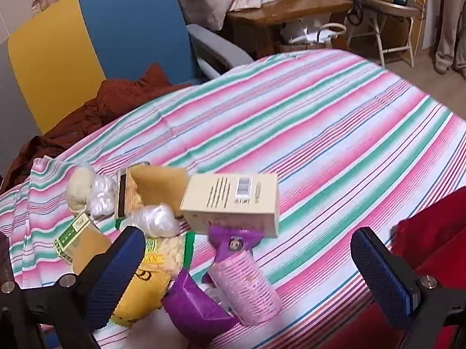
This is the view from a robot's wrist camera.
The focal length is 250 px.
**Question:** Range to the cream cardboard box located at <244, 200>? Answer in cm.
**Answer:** Close to 24.2cm.

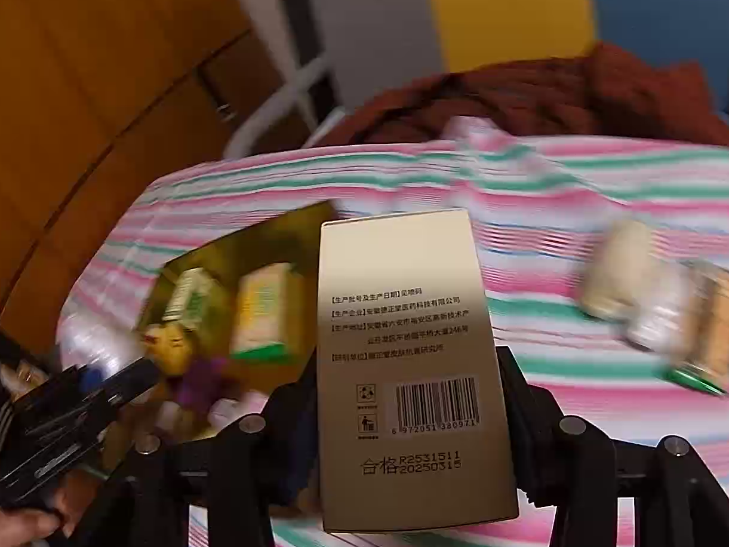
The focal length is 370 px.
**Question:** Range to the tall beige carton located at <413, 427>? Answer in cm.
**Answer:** Close to 8.9cm.

